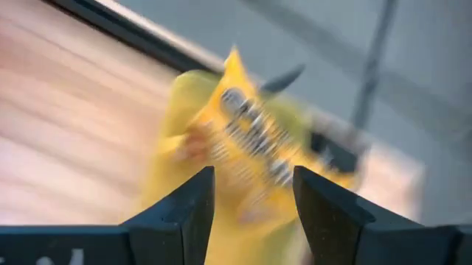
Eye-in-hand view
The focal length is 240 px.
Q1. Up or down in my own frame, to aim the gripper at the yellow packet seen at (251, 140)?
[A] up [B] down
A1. [B]

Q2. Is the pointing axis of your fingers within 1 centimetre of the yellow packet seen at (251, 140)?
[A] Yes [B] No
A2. [B]

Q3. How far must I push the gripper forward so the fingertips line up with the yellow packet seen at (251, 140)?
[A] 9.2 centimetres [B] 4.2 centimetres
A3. [A]

